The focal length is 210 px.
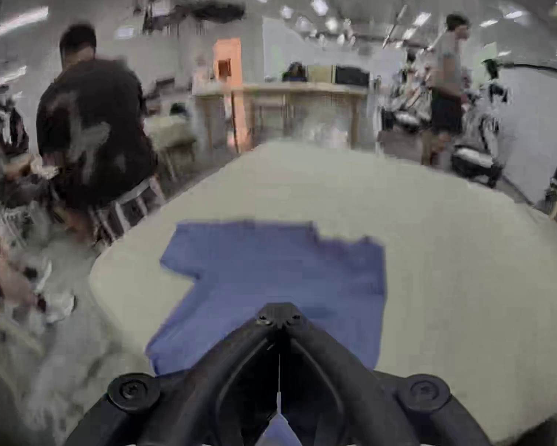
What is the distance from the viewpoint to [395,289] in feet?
1.218

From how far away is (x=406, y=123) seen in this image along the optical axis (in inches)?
111.12

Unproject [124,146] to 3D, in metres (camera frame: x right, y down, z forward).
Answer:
(-0.588, -0.284, 0.619)

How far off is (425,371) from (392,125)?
3.774m

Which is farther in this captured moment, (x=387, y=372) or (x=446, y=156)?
(x=446, y=156)

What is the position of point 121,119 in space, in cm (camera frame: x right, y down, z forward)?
(-58.2, -37.5, 56.6)

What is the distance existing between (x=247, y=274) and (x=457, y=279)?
0.490 meters

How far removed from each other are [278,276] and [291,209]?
235 mm

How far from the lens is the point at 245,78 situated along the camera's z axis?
5825mm

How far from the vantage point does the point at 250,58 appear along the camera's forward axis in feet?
17.353

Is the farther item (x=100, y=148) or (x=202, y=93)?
(x=202, y=93)

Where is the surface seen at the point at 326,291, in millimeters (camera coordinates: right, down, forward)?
(91, 132, 382)

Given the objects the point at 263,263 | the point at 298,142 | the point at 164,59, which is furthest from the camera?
the point at 164,59

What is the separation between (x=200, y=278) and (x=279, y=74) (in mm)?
7443

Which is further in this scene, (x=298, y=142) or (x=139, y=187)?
(x=298, y=142)

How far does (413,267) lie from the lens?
1.346ft

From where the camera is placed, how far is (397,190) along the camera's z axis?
67.8 cm

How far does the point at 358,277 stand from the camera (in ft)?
1.323

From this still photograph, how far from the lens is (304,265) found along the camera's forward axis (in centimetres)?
43.2

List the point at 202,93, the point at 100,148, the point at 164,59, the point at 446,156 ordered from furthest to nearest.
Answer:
the point at 164,59, the point at 446,156, the point at 202,93, the point at 100,148

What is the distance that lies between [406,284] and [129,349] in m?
0.565

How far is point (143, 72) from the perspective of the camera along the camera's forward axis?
433.1 centimetres

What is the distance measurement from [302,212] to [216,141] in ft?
7.078
